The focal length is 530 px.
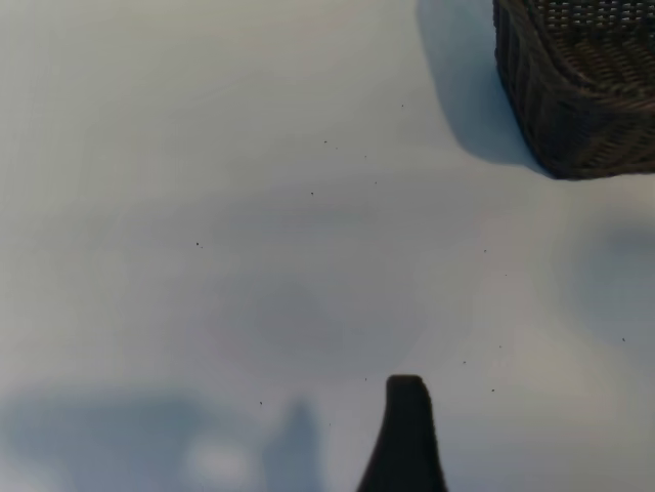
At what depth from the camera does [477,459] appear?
0.268m

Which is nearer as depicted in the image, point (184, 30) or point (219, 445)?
point (219, 445)

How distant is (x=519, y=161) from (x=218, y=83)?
0.222 m

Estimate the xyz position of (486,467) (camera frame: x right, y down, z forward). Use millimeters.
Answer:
(76, 118, 267)

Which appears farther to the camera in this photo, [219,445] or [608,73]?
[608,73]

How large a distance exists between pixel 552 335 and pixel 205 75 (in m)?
0.295

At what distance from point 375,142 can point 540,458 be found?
0.217 metres

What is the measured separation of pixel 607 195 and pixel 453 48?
164 mm

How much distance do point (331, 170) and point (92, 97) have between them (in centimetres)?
17.8

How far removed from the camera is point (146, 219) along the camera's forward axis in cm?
32.8

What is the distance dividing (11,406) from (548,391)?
27.9cm

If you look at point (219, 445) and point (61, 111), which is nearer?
point (219, 445)

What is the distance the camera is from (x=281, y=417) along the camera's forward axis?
10.76 inches

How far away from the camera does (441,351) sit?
29.6cm

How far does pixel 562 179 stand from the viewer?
0.361 meters

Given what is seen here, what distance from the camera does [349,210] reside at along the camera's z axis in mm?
340

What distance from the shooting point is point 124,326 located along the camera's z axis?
11.54 inches

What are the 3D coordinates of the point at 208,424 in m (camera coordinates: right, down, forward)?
(-0.064, 0.098, 0.270)

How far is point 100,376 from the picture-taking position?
279 mm

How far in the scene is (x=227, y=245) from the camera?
32.2cm

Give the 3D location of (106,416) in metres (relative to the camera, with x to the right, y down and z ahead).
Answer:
(-0.115, 0.093, 0.269)
